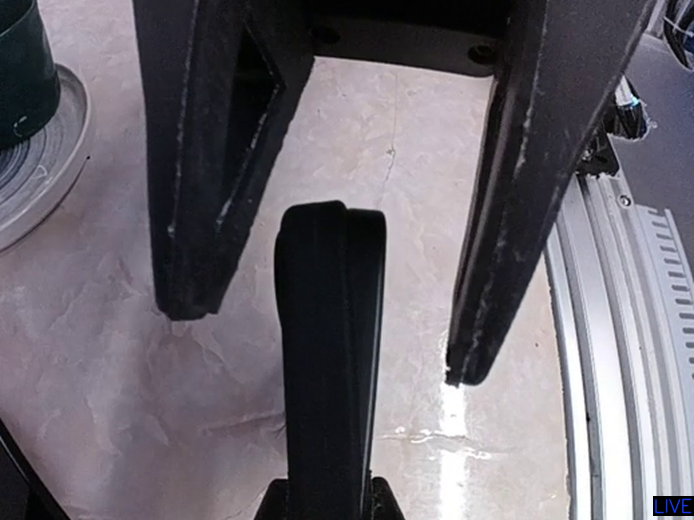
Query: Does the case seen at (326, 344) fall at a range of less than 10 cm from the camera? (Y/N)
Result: Y
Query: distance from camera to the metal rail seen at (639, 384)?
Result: It's about 23.9 cm away.
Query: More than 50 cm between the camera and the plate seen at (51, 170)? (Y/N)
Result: N
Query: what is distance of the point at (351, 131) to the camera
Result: It's 31.3 cm away.
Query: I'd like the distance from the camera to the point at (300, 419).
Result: The camera is 7.0 cm from the point at (300, 419).
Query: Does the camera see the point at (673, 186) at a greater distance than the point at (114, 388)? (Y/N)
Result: Y
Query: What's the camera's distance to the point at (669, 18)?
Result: 46.7 cm or so.
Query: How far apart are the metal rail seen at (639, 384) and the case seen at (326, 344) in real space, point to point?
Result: Roughly 25.2 cm in a straight line.
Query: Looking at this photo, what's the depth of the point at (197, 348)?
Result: Estimated at 22.4 cm.
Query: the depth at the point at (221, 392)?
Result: About 21.4 cm.
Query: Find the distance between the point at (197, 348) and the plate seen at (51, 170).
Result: Just about 15.8 cm.
